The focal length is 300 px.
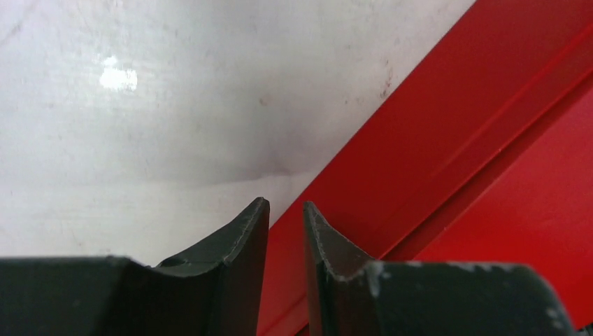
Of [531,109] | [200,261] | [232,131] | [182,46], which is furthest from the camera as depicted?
[232,131]

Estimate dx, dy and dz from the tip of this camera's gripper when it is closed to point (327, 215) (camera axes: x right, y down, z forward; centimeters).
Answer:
(2.2, 0.5, 0.5)

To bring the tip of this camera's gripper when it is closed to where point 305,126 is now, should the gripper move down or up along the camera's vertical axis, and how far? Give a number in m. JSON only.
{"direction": "up", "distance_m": 0.040}

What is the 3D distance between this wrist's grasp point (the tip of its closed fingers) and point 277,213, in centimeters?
3.5

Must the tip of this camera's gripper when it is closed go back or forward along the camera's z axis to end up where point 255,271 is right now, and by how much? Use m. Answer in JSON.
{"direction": "back", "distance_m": 0.031}

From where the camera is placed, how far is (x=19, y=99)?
0.119 m

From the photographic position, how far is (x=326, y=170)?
170 millimetres

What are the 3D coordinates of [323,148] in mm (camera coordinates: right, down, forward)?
(16, -13, 165)

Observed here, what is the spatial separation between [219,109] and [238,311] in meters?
0.089

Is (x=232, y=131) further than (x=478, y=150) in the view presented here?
Yes

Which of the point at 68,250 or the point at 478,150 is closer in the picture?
the point at 478,150

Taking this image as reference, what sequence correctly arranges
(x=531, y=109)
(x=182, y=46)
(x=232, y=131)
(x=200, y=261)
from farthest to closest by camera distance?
(x=232, y=131), (x=182, y=46), (x=531, y=109), (x=200, y=261)

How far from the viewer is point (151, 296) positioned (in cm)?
4.1

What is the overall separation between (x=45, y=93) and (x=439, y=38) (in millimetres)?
174

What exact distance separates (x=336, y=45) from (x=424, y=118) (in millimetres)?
51

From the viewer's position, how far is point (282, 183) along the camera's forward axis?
6.76 inches

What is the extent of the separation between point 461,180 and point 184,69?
0.117 m

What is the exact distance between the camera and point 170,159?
0.484ft

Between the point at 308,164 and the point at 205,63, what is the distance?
0.074 m

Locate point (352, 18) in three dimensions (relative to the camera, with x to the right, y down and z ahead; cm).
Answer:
(2.5, -6.7, 13.1)

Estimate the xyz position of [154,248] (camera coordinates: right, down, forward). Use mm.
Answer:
(-82, 45, 177)

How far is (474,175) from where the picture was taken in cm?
10.8

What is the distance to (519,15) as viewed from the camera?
0.384 ft

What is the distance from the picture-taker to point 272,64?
0.134 meters

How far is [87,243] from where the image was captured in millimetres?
164

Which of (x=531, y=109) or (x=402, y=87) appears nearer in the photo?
(x=531, y=109)
